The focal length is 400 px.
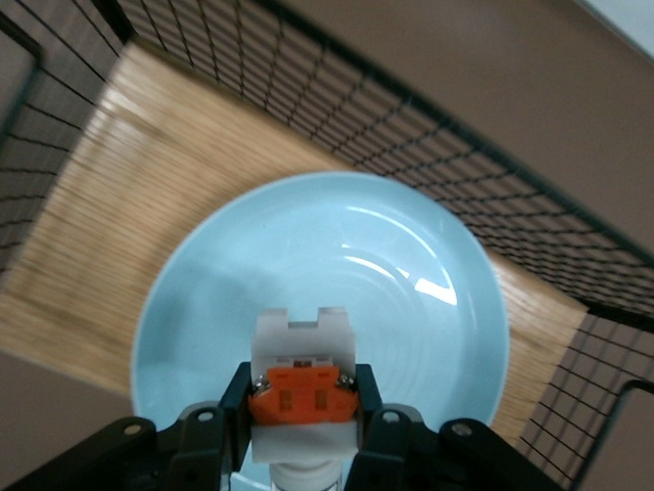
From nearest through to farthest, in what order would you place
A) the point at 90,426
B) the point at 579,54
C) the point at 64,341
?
the point at 64,341, the point at 90,426, the point at 579,54

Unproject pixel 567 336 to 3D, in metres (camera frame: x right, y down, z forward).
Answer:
(0.145, 0.053, 0.240)

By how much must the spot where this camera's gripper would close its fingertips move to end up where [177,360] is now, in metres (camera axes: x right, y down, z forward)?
(-0.062, -0.010, 0.022)

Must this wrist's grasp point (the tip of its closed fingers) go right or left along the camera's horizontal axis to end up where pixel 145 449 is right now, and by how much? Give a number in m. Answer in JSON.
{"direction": "left", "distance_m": 0.039}

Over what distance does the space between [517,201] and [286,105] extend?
0.099 m

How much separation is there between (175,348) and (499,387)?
0.556 feet

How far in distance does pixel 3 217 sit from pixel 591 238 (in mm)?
233

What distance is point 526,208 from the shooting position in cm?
14.6

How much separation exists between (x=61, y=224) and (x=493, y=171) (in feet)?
0.588

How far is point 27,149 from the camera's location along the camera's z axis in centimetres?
15.9

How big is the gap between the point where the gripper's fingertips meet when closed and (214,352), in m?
0.055

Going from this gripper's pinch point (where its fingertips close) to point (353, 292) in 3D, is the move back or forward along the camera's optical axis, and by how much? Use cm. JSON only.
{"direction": "forward", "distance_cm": 4.0}

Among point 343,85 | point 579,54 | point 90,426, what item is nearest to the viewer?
point 343,85

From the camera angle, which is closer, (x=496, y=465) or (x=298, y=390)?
(x=496, y=465)

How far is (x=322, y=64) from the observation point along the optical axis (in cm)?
11.9

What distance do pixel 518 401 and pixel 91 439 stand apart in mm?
227

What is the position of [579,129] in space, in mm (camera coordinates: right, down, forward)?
(259, -125, 406)

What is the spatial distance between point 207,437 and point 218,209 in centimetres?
10.9

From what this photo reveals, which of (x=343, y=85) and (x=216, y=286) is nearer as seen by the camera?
(x=343, y=85)

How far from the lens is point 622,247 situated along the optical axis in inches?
5.38

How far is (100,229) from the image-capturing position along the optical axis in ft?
0.584

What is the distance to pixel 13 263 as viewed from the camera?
17.2 cm

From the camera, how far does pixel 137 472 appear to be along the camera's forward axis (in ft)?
0.340

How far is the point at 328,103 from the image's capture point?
144mm

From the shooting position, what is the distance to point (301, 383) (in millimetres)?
131

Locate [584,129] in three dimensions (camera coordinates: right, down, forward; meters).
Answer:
(0.263, -0.125, 0.407)

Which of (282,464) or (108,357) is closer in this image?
(282,464)
